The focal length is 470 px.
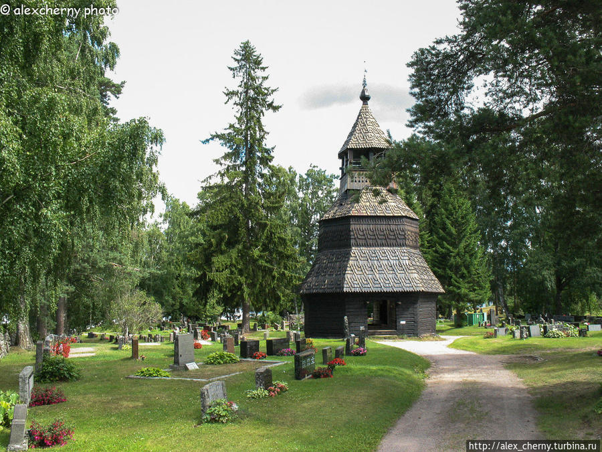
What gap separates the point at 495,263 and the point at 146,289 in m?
40.5

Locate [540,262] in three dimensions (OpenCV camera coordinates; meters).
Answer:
(23.12, 3.56, 45.19)

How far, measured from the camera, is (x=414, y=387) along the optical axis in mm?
14297

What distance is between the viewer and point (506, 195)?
12578mm

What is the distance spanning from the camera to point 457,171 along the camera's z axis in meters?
11.5

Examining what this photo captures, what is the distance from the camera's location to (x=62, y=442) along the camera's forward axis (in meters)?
8.62

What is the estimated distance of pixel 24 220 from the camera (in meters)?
11.2

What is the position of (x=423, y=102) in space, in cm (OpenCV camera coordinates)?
(362, -365, 1388)

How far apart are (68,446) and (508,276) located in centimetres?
5475

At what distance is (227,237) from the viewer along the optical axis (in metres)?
37.0

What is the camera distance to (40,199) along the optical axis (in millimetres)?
11477

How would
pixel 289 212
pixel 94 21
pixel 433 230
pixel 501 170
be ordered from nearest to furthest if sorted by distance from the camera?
pixel 501 170 < pixel 94 21 < pixel 433 230 < pixel 289 212

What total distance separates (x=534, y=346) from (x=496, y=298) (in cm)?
3880

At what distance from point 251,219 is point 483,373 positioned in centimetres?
2416

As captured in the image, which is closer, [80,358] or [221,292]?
[80,358]

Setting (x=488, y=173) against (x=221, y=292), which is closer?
(x=488, y=173)

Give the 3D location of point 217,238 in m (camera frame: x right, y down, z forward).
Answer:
(-6.60, 1.00, 36.72)

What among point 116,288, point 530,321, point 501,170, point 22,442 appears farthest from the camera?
point 530,321

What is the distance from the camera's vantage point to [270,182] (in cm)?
3862

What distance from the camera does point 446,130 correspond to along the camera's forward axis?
39.2ft

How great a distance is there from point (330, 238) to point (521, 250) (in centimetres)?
2772

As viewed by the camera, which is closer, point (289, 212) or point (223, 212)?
point (223, 212)

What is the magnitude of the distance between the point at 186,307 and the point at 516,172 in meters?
48.6
